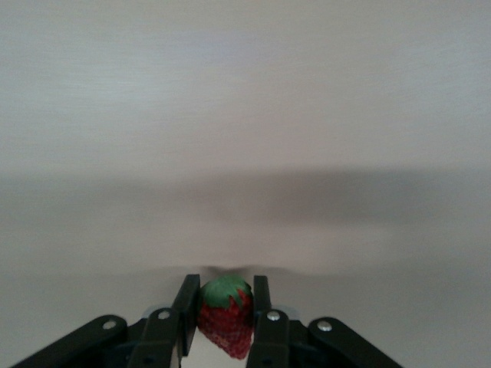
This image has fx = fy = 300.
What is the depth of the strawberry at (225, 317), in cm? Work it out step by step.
True size ~ 3.5 cm
Edges: (225, 276), (225, 350)
Apparent size = 350 - 276 = 74 px
Distance from the camera = focal length * true size / apparent size = 300 * 3.5 / 74 = 14.2 cm
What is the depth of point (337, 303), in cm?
17.5
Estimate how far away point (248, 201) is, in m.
0.167
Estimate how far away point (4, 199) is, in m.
0.171
